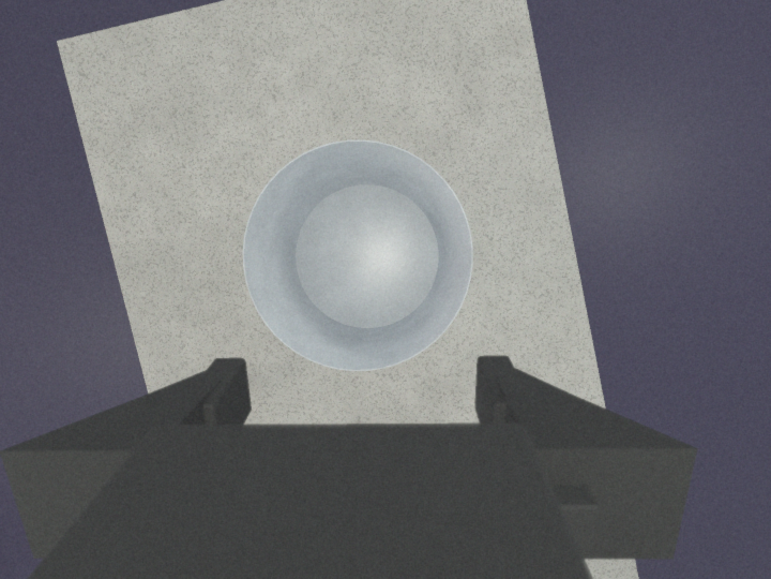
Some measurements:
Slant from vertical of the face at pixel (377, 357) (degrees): 5
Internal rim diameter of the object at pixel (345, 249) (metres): 0.21
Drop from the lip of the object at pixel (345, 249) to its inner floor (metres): 0.16
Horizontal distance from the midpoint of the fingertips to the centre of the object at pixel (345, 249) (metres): 0.04
